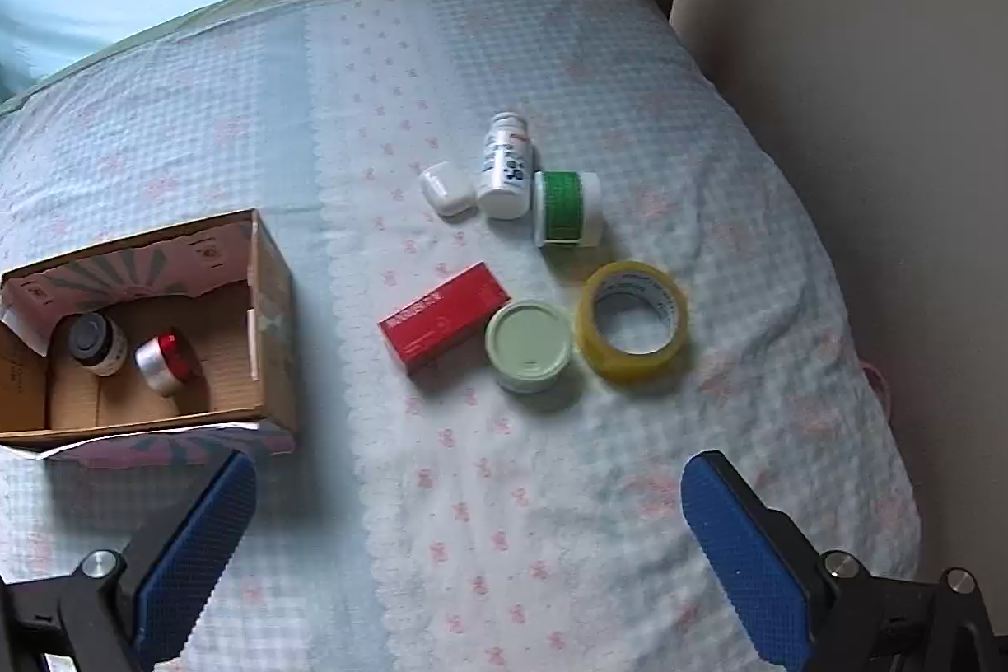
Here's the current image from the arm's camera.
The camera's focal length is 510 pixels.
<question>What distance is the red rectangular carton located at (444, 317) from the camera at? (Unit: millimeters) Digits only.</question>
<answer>399</answer>
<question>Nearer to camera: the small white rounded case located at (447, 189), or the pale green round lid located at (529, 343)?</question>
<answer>pale green round lid</answer>
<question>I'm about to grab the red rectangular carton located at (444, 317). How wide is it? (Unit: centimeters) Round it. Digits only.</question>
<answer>5</answer>
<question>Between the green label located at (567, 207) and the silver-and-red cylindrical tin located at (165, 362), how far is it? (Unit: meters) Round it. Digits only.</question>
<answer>0.36</answer>
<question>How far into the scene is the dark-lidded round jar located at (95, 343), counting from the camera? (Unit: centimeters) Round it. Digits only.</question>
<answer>38</answer>
